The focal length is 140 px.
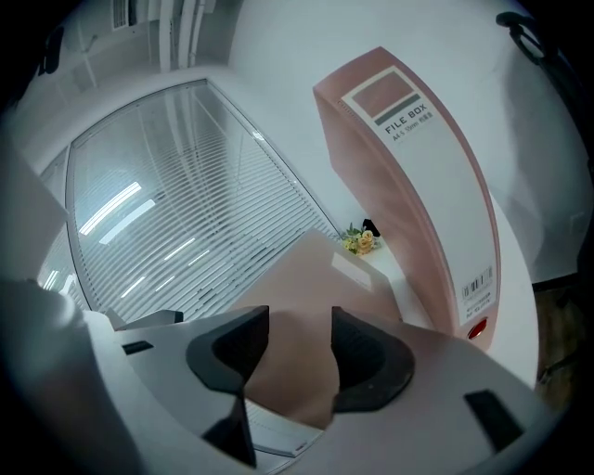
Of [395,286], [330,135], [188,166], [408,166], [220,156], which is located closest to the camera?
[408,166]

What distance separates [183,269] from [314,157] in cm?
80.3

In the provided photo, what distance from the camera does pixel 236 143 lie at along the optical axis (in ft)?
2.071

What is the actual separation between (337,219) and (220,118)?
3.007 ft

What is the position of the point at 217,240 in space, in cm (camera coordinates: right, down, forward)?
(-30.6, 1.3, 48.7)

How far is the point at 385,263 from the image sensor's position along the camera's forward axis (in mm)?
409

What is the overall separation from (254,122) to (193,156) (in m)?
0.410

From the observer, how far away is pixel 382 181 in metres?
0.081

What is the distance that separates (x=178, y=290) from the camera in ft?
1.249

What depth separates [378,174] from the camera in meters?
0.080

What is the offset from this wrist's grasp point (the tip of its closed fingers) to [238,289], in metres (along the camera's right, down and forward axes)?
(-0.215, 0.140, 0.367)

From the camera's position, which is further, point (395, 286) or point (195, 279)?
point (195, 279)

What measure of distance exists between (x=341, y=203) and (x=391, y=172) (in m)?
0.710

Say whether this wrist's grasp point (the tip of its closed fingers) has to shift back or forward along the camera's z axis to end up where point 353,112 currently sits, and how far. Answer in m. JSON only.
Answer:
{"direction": "back", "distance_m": 0.050}

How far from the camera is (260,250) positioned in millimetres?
549

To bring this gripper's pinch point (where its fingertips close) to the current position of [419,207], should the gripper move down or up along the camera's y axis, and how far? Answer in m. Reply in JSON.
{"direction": "up", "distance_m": 0.069}

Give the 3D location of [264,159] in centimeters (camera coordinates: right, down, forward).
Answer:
(-18.5, -41.9, 68.2)

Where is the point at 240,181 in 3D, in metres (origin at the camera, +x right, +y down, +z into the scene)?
(-0.265, -0.258, 0.593)

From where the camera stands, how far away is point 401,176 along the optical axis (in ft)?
0.199

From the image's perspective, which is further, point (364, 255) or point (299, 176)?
point (299, 176)

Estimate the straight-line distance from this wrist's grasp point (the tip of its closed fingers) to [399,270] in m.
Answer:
0.363

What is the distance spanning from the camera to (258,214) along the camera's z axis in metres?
0.588

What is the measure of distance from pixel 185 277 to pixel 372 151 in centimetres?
58.5

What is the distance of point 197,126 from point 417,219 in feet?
3.233

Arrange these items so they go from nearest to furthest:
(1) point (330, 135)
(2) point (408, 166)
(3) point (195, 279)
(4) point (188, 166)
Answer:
(2) point (408, 166) < (1) point (330, 135) < (3) point (195, 279) < (4) point (188, 166)

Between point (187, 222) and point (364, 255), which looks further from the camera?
point (364, 255)

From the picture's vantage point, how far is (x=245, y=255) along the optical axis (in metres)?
0.521
